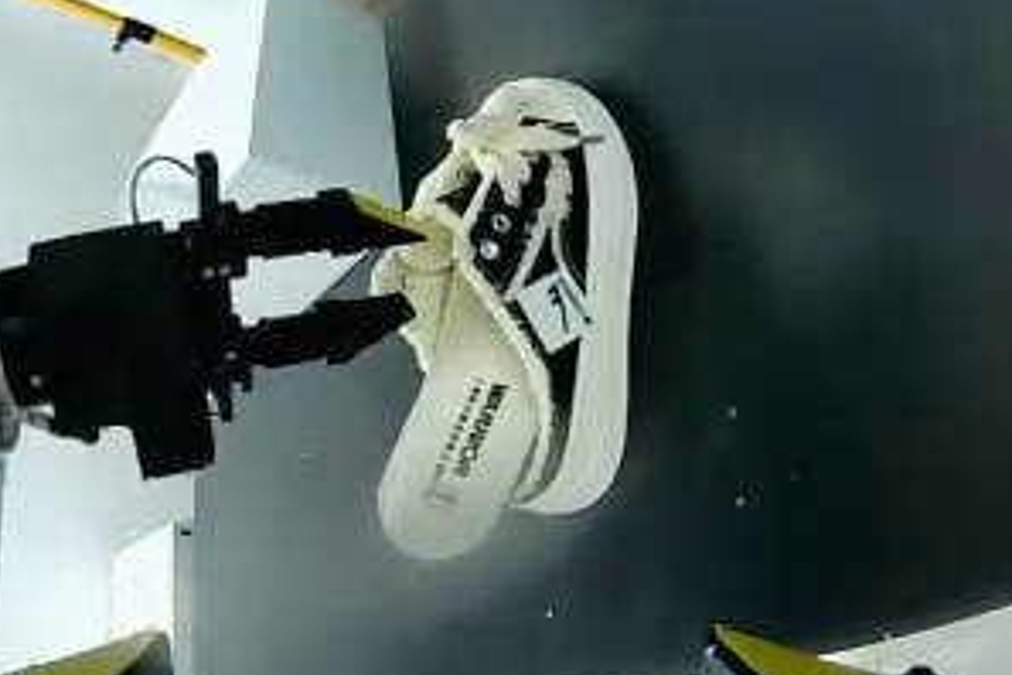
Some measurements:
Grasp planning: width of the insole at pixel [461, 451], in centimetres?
approx. 5.7 cm
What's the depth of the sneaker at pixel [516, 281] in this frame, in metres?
approx. 0.339 m
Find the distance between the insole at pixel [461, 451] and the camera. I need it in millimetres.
approx. 338 mm
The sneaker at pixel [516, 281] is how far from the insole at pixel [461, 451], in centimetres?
approx. 8.5 cm
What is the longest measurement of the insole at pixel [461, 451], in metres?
approx. 0.113 m
